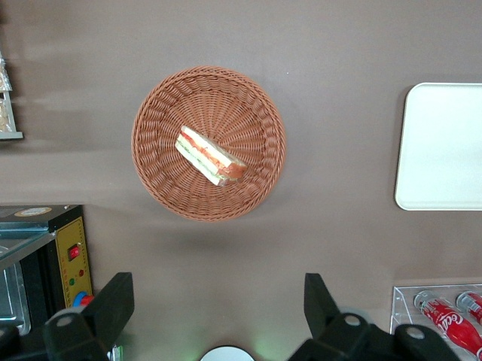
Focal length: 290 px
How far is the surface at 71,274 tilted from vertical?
~1 degree
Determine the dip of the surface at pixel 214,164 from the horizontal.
~41 degrees
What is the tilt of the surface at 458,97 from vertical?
~89 degrees
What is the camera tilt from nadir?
~11 degrees
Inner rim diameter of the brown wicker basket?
~274 mm
